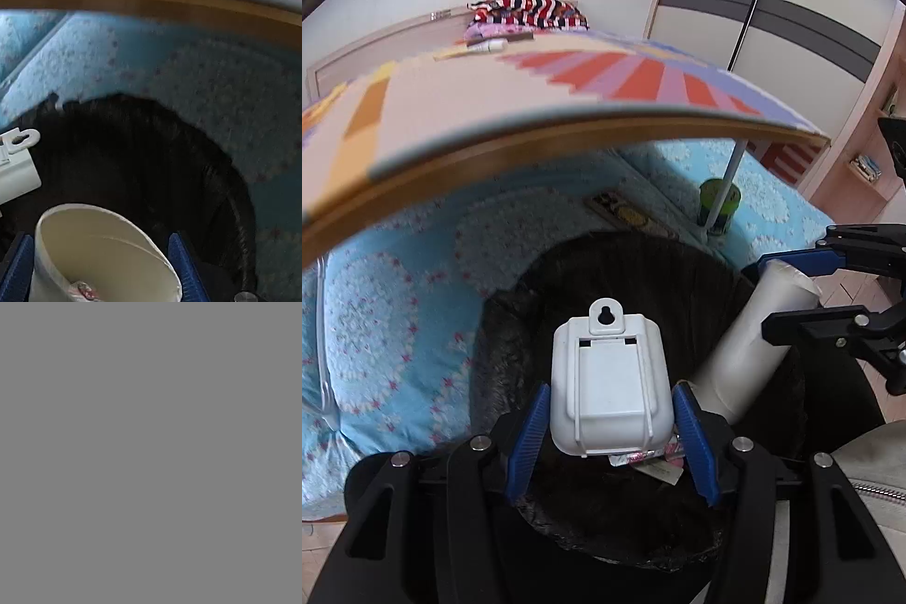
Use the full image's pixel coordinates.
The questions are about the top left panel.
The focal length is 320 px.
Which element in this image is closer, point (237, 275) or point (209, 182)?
point (237, 275)

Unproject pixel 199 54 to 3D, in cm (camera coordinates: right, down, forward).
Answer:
(7.6, -14.6, 46.1)

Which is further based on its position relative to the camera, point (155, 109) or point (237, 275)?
point (155, 109)

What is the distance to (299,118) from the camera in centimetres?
38.5

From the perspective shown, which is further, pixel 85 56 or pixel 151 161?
pixel 85 56

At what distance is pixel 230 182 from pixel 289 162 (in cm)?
21.2

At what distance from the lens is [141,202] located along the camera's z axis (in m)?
0.259

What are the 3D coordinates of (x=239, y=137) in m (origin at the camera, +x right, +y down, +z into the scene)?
(0.109, -0.017, 0.379)

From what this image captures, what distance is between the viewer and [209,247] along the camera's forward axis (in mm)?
194

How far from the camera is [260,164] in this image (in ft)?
1.179

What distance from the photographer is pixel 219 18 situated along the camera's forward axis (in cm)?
11.3

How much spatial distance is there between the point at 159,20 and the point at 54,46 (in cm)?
48.0

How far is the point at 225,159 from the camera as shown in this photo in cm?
19.5

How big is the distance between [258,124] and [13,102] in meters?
0.387

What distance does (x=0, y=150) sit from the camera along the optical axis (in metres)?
0.164

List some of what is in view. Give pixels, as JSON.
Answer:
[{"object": "white cardboard tube", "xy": [101, 273]}]

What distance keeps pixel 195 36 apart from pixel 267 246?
1.102 ft

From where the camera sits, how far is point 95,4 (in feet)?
0.431
